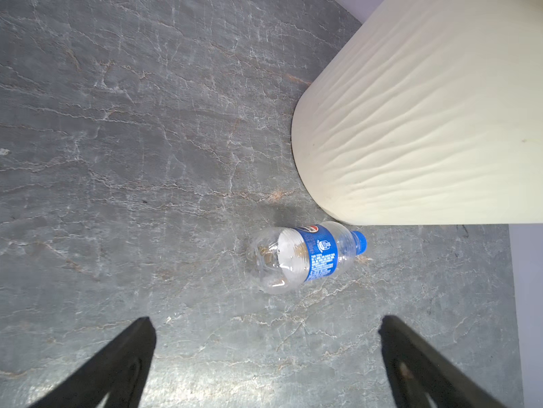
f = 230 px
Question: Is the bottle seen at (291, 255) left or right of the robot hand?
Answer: right

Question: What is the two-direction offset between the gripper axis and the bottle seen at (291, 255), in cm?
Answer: right 2.9; down 5.3

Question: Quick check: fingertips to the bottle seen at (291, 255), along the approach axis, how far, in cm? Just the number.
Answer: 11.1

